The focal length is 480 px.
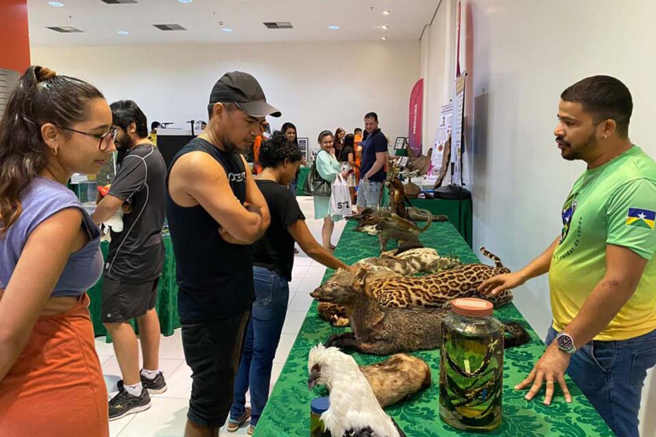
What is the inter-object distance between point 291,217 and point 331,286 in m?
0.64

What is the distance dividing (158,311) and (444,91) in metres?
5.86

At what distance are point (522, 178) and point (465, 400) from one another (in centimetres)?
244

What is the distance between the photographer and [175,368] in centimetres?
324

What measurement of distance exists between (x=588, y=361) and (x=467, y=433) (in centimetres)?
58

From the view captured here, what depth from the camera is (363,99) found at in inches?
521

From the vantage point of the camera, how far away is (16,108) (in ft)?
3.58

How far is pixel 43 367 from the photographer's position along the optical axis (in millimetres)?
1071

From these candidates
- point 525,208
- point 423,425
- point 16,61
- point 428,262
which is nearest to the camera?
point 423,425

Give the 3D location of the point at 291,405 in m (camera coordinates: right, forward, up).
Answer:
(-0.10, 1.26, -0.50)

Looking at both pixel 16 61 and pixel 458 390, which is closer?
pixel 458 390

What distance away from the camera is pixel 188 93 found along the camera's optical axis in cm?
1374

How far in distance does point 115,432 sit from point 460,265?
2.00 meters

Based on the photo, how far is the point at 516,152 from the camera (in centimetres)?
336

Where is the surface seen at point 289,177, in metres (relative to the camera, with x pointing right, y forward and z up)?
(-0.19, 2.37, 0.20)

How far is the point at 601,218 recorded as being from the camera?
52.5 inches

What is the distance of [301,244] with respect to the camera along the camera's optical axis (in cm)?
213

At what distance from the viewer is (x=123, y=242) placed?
261cm

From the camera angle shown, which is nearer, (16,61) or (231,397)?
(231,397)

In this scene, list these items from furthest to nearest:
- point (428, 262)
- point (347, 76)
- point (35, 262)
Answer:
1. point (347, 76)
2. point (428, 262)
3. point (35, 262)

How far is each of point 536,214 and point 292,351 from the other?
197cm

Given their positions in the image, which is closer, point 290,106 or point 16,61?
point 16,61

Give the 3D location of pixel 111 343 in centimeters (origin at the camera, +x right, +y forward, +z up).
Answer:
(-163, 357, -94)
